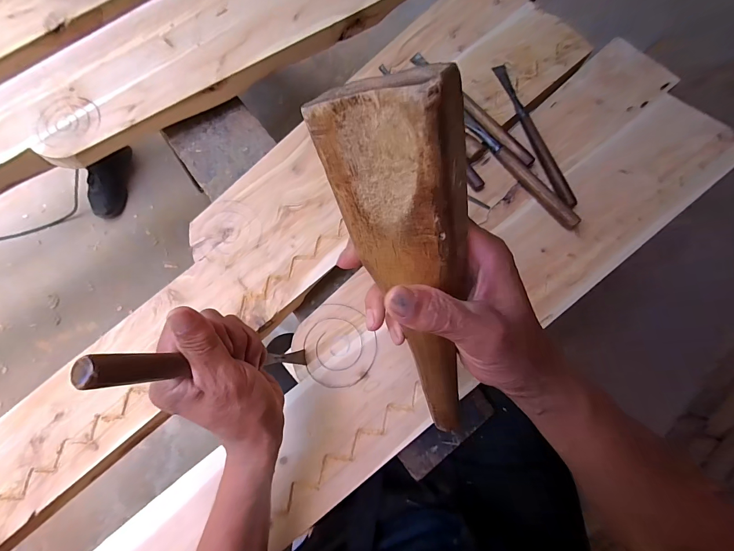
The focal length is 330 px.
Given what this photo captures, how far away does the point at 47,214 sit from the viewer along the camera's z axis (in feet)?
3.829

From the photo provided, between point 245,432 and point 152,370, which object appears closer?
point 152,370

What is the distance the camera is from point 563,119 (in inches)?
19.21

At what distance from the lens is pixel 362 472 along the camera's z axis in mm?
377

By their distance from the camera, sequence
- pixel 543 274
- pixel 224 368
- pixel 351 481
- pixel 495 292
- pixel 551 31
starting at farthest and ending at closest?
pixel 551 31, pixel 543 274, pixel 351 481, pixel 224 368, pixel 495 292

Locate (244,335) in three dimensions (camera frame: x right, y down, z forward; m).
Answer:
(-0.102, 0.050, 0.273)

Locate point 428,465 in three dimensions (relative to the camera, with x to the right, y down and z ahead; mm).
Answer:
(83, 256, 445)

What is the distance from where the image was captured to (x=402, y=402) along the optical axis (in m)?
0.393

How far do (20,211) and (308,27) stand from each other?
4.226 feet

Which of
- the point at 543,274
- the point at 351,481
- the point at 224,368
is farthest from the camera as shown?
the point at 543,274

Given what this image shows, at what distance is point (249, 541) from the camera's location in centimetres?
27.4

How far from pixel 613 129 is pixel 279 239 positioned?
50.8 centimetres

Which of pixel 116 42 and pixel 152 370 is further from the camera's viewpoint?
pixel 116 42

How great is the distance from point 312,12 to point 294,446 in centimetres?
66.3

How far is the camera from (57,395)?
421 mm

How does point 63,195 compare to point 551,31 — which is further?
point 63,195

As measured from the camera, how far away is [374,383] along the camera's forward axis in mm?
404

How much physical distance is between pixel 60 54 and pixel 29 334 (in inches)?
37.67

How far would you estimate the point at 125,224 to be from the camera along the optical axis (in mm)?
1128

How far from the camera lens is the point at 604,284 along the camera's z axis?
1444 millimetres

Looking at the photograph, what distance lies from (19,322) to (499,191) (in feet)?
4.868

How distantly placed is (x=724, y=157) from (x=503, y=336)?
55.5cm

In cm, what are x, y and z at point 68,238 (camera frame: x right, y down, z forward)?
(-101.9, -12.5, 112.5)
